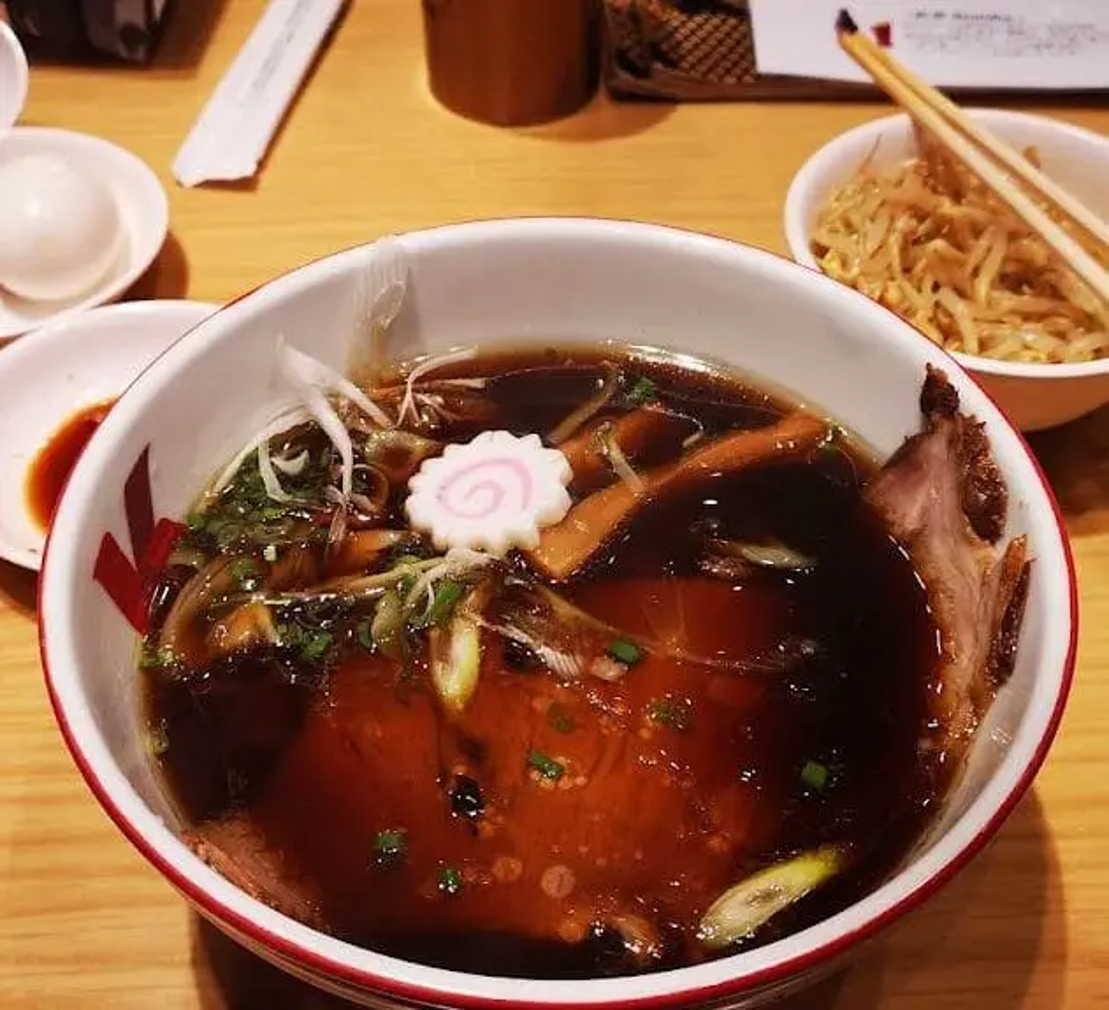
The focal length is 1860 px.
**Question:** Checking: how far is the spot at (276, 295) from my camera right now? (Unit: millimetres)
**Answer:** That's 404mm.

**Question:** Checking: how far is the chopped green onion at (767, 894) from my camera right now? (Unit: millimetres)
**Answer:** That's 347mm.

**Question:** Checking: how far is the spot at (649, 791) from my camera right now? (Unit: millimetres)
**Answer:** That's 365mm.

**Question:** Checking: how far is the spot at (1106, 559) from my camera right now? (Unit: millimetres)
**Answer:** That's 464mm.

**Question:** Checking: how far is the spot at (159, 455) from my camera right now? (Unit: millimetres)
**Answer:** That's 390mm.

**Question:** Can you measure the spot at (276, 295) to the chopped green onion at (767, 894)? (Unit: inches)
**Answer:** The distance is about 7in.

